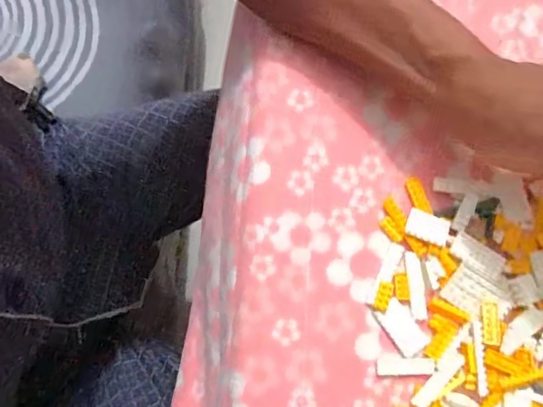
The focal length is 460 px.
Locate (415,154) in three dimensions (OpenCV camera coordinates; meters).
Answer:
(0.090, -0.031, 0.288)

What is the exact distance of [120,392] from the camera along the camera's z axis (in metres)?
0.446

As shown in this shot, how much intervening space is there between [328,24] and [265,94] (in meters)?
0.064

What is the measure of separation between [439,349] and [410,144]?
12.4cm

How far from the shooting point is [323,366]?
10.46 inches

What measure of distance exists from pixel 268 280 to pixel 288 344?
3.9 cm

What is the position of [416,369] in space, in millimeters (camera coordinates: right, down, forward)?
(83, 95, 262)

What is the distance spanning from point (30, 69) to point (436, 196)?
53.4 cm

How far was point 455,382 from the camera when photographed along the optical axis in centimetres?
25.9

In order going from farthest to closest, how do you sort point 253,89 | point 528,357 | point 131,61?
point 131,61 > point 253,89 > point 528,357

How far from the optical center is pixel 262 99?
308 mm

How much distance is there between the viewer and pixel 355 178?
0.946 feet

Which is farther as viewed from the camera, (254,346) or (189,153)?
(189,153)

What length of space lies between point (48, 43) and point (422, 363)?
0.568 meters

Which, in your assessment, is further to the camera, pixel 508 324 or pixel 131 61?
pixel 131 61

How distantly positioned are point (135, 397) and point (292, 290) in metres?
0.262

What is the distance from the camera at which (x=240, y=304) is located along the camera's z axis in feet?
0.915

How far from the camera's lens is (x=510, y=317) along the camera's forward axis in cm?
26.2

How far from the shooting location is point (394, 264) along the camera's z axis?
10.82 inches

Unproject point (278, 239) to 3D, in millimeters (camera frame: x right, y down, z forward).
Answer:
(4, 22, 280)

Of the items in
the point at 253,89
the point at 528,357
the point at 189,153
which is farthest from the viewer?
the point at 189,153

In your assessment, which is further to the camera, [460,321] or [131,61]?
[131,61]

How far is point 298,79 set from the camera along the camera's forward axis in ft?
0.978
